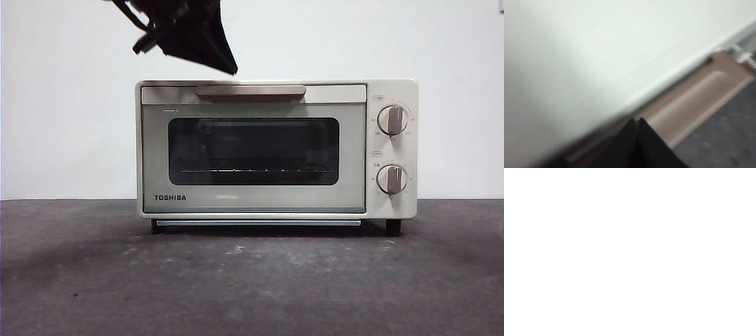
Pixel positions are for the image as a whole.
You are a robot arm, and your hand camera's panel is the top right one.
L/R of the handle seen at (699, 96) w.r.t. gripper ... Right.
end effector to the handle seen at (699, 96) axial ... 4 cm.
